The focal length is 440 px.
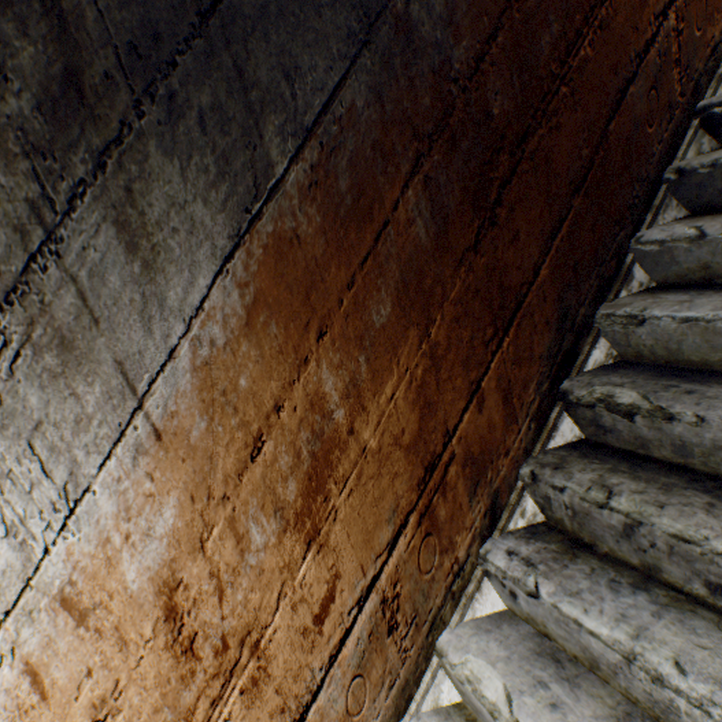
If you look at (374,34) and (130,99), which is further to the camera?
(374,34)

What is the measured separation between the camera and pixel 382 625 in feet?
4.13

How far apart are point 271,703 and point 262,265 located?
3.63 feet

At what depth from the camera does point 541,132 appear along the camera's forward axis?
1355 millimetres

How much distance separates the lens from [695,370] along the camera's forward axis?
53.5 inches

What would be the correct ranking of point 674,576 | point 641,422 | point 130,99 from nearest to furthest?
point 130,99, point 674,576, point 641,422

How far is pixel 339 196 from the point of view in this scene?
1040mm

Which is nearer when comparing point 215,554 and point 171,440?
point 171,440

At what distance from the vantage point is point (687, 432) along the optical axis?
1215 mm

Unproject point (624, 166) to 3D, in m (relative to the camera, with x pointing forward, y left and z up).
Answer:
(1.58, -0.91, 0.67)

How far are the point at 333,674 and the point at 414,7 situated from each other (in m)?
1.74

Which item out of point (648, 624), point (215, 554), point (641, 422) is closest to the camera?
point (215, 554)

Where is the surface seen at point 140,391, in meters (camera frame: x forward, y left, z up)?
(0.86, 0.45, -0.06)

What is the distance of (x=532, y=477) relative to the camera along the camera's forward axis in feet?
4.73

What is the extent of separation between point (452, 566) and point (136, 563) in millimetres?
931

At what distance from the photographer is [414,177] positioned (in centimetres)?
114

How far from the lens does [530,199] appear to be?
1.36 metres

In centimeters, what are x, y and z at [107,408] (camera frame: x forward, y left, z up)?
(84, 50, -9)

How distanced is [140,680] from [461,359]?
1112 millimetres

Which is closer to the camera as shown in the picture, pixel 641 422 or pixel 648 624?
pixel 648 624

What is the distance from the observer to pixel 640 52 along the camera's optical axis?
1.55 metres

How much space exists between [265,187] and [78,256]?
0.39 metres

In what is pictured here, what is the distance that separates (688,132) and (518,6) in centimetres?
95
